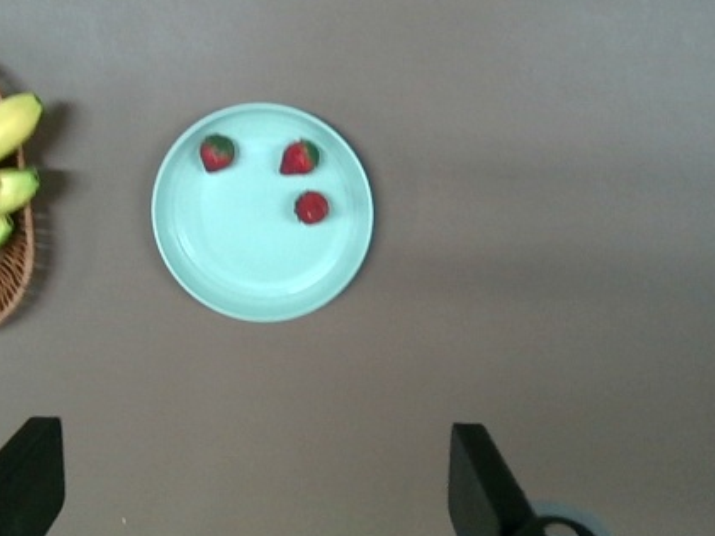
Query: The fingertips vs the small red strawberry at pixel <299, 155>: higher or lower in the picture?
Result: lower
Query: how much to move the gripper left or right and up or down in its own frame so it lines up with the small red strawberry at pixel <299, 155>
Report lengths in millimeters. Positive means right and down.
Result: 10, -76
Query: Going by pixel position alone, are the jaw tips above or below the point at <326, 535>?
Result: above
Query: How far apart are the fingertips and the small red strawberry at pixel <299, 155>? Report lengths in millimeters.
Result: 426
